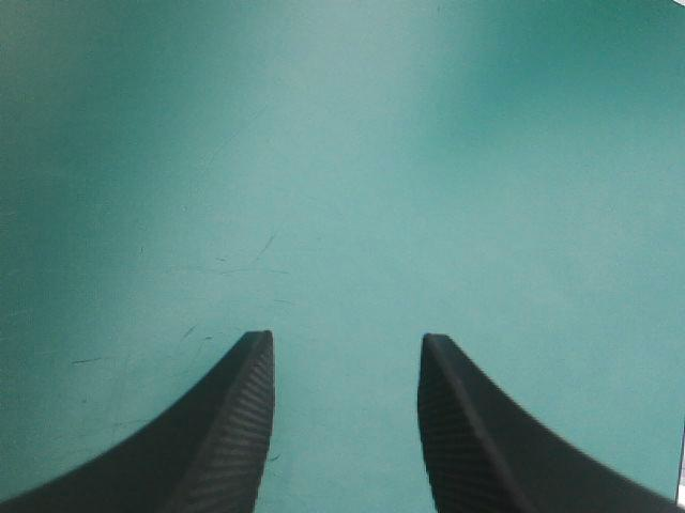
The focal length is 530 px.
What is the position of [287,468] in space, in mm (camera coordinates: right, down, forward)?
(-37, 161, 361)

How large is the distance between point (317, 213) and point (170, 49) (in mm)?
172

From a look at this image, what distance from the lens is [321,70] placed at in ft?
1.460

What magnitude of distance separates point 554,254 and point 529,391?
11.7 centimetres

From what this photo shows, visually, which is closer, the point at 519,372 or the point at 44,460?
the point at 44,460

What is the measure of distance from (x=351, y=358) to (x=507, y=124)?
0.827 ft

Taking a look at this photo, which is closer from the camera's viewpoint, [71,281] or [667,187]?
[71,281]

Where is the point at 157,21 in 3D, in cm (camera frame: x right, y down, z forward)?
(-14.5, -16.6, 42.0)

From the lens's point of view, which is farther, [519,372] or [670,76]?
[670,76]

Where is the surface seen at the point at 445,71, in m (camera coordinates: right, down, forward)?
(0.093, -0.144, 0.474)

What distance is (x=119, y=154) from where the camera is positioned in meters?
0.386

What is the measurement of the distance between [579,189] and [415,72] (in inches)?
7.09

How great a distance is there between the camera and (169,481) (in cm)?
6.4

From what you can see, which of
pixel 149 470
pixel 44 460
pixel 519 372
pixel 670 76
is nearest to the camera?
pixel 149 470

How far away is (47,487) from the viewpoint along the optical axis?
63mm

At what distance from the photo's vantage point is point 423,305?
1.354ft

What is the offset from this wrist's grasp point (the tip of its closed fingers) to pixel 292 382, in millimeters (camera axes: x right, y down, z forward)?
(-36, 75, 253)

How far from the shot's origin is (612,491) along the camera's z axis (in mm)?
64

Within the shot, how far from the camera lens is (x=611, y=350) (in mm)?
442

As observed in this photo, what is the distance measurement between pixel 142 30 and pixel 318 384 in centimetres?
30.2

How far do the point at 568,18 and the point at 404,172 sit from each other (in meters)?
0.251

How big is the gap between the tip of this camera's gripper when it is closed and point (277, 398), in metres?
0.266

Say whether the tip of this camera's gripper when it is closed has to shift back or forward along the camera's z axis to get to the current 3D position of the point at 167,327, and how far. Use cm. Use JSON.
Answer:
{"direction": "forward", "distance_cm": 24.0}

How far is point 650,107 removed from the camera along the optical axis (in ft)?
1.710

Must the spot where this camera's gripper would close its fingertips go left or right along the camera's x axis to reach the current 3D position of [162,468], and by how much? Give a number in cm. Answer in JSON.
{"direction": "left", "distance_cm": 2.4}

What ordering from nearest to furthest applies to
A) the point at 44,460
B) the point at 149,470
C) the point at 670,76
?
1. the point at 149,470
2. the point at 44,460
3. the point at 670,76

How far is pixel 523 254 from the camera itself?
0.445 meters
